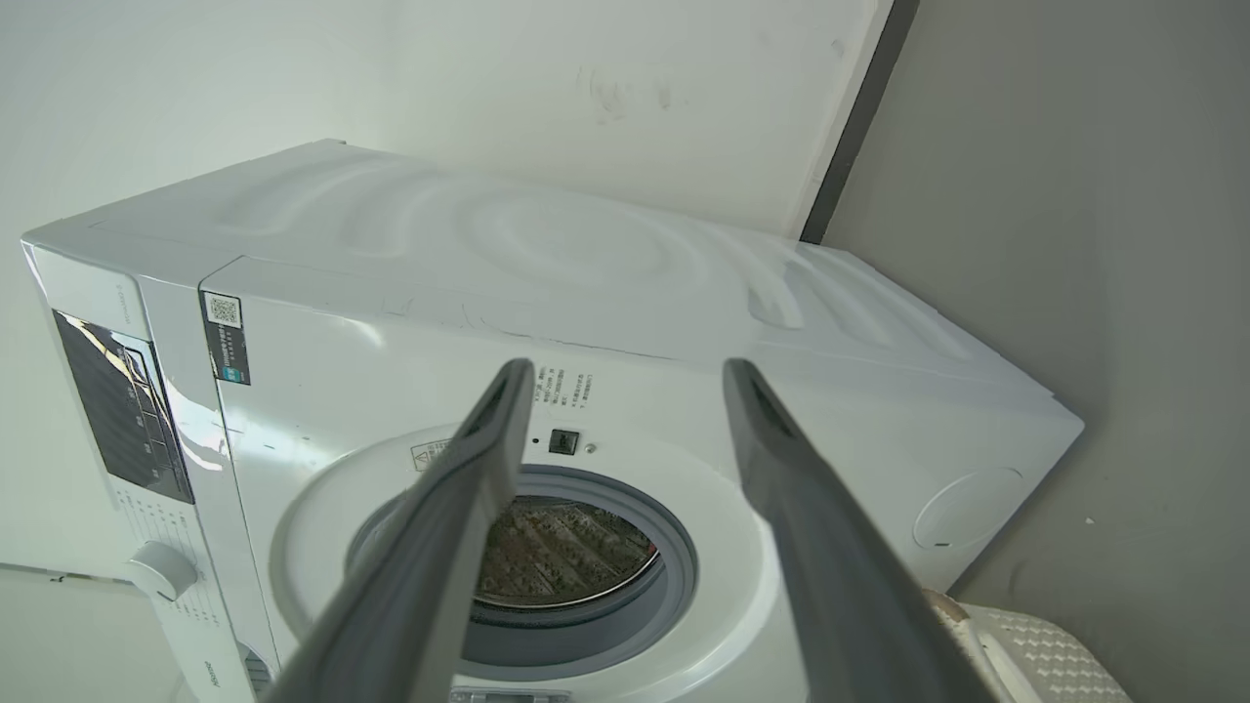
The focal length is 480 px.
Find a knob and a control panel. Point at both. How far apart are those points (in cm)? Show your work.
Knob: pixel (161, 572), depth ~ 40.7 cm
Control panel: pixel (127, 409), depth ~ 34.3 cm
Offset in the image plane ~ 15.9 cm
Depth offset = 40.7 - 34.3 = 6.4 cm
Straight-line distance = sqrt(offset in the image plane**2 + depth offset**2) = sqrt(15.9**2 + 6.4**2) = 17.1 cm
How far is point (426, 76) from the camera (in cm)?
79.4
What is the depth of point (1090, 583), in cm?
41.5
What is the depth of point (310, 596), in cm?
45.9
